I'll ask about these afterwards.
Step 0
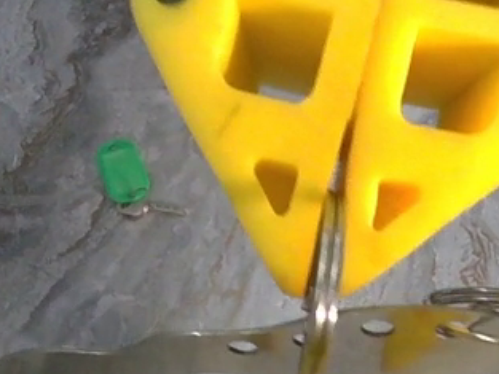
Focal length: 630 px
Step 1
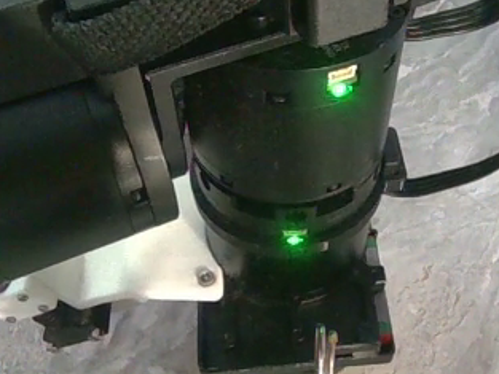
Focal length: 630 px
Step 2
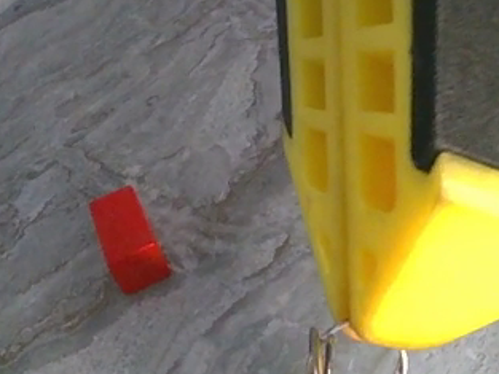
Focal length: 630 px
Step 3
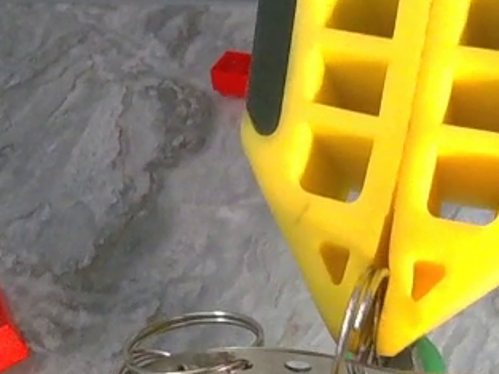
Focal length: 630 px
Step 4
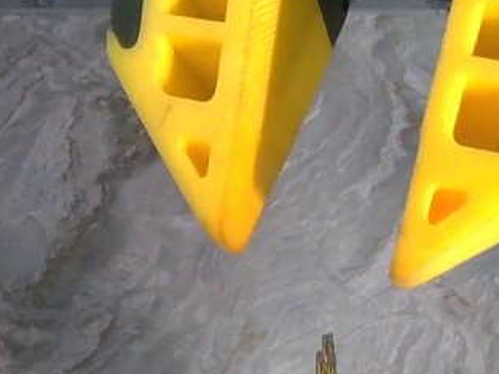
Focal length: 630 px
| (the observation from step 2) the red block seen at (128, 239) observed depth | 14.5 in |
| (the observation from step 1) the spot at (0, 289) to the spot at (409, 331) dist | 7.6 in |
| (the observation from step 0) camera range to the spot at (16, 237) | 12.9 in |
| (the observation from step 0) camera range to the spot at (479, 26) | 2.4 in |
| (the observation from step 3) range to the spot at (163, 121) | 19.4 in |
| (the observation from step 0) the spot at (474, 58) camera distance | 2.6 in |
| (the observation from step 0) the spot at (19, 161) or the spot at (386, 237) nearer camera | the spot at (386, 237) |
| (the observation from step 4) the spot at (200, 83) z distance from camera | 4.4 in |
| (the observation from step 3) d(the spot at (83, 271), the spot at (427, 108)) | 13.1 in |
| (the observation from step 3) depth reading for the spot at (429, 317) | 3.5 in |
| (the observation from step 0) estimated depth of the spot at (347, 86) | 2.5 in |
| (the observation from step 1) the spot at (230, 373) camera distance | 7.9 in |
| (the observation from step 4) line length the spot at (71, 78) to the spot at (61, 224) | 7.2 in |
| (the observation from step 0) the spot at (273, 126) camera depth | 2.6 in |
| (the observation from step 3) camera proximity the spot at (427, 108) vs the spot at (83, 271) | the spot at (427, 108) |
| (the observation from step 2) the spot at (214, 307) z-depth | 13.9 in |
